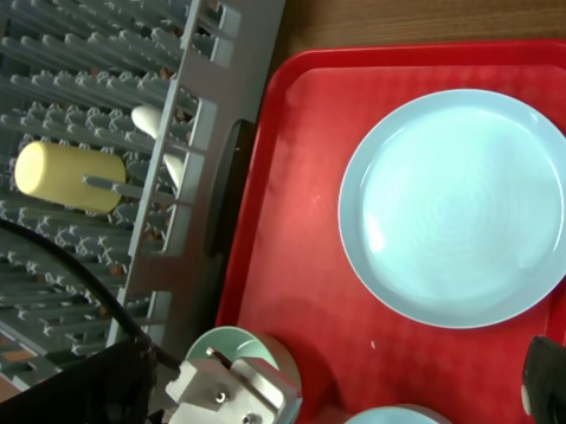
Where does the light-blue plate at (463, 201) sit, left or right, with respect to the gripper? right
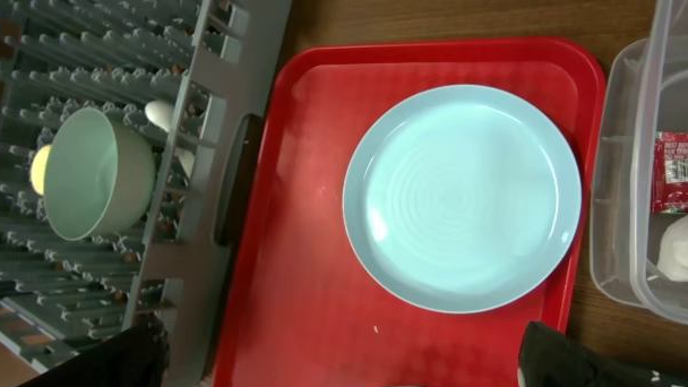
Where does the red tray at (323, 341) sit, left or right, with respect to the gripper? left
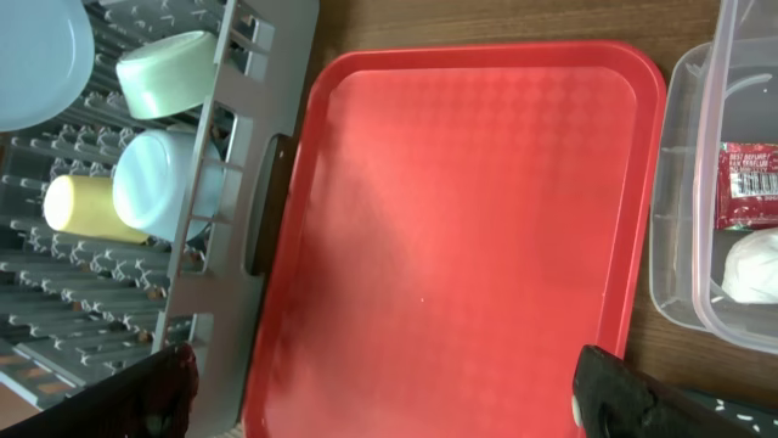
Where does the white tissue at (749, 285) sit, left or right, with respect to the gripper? right
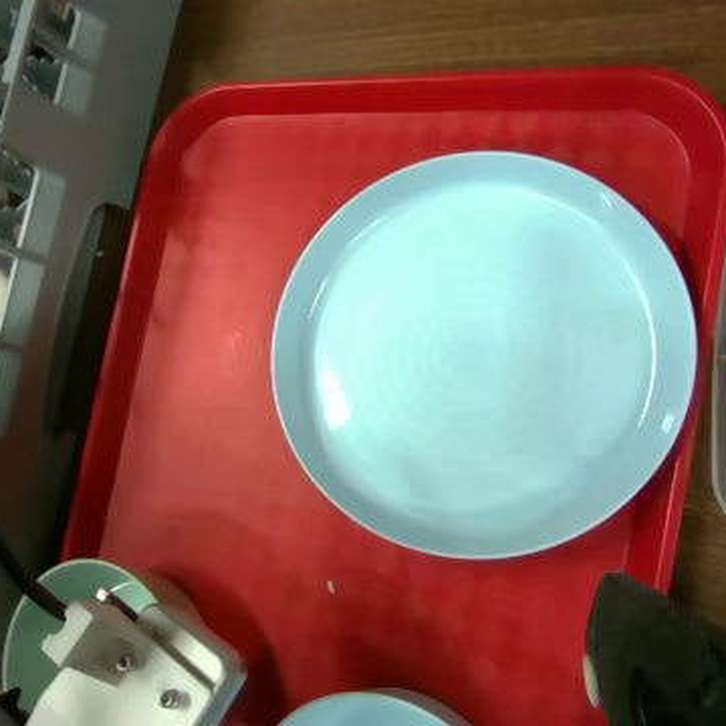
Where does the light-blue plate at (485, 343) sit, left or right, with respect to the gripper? right
